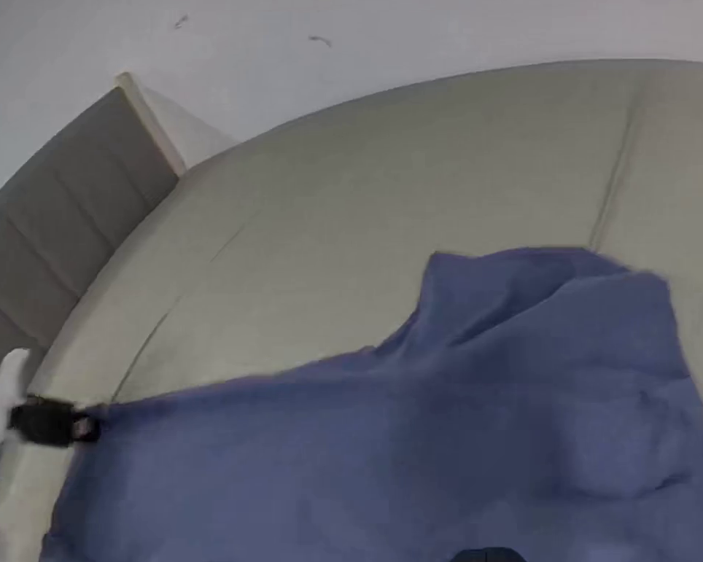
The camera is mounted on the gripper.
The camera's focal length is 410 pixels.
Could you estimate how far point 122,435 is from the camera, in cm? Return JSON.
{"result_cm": 41.0}
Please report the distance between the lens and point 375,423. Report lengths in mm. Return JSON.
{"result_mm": 264}
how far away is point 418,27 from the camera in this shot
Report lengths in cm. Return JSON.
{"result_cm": 79.0}
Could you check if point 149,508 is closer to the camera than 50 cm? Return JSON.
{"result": true}
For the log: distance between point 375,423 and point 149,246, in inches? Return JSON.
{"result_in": 30.2}
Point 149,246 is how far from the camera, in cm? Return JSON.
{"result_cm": 85.4}
